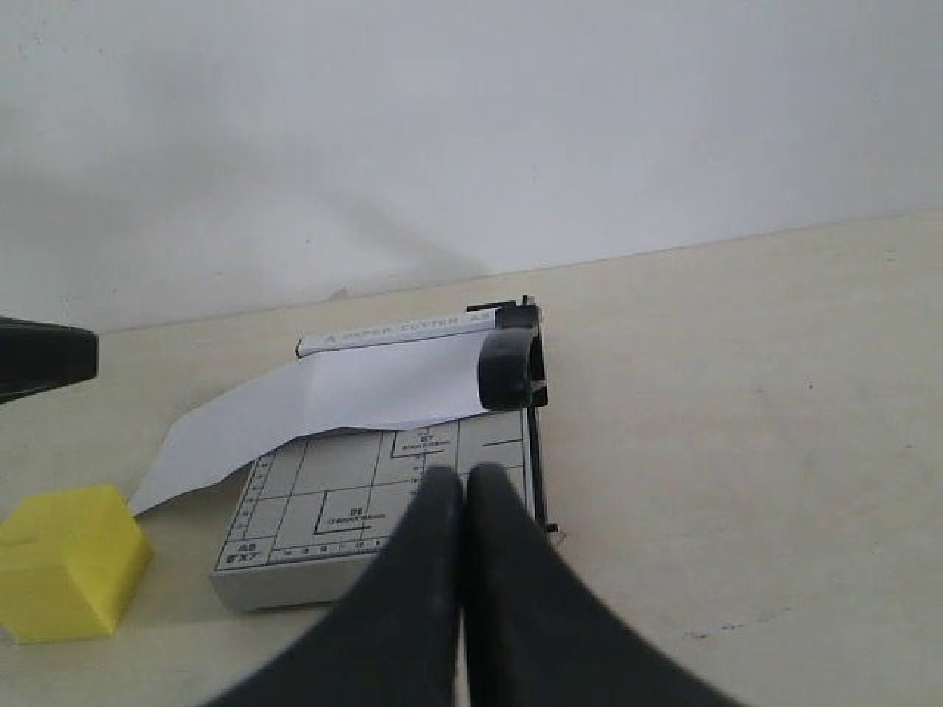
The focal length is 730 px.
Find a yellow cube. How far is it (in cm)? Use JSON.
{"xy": [74, 545], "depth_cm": 41.0}
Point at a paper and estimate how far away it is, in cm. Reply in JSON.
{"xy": [410, 383], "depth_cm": 51.1}
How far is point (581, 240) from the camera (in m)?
0.685
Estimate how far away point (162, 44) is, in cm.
61.1
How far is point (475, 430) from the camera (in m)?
0.457
